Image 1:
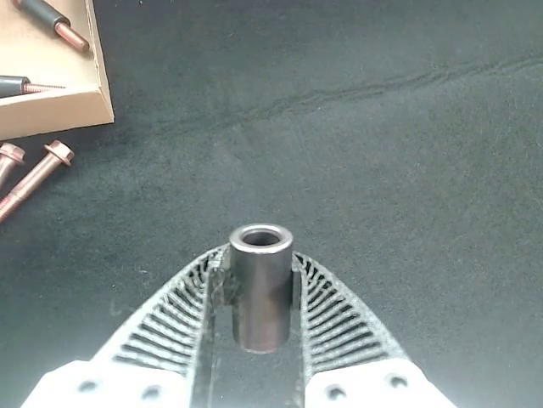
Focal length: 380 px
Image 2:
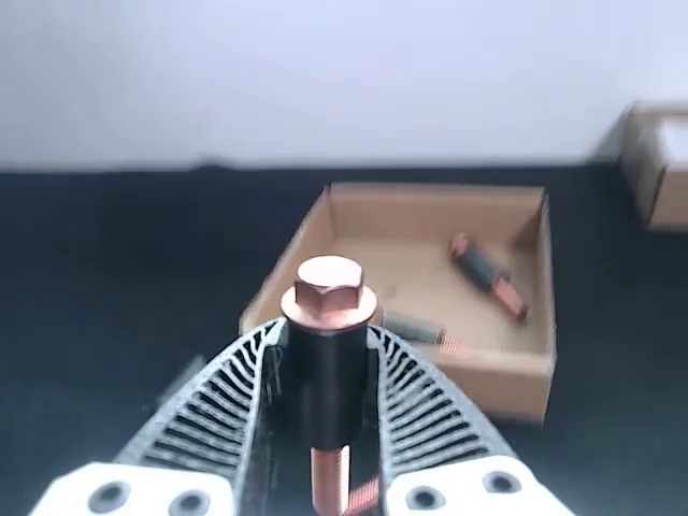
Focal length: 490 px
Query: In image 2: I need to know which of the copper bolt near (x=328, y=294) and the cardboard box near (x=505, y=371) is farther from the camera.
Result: the cardboard box
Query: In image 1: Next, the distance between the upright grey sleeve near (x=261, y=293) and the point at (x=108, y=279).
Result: around 18.7 centimeters
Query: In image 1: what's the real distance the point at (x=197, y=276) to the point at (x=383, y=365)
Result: around 5.7 centimeters
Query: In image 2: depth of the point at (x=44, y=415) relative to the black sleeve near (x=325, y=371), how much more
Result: around 20.4 centimeters
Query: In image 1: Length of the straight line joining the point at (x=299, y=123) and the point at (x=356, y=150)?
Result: around 5.6 centimeters
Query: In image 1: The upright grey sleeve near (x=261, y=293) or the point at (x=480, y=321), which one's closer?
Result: the upright grey sleeve near (x=261, y=293)
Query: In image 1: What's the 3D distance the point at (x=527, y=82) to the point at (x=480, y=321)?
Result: around 26.4 centimeters
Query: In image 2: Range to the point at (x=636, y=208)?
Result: around 39.6 centimeters
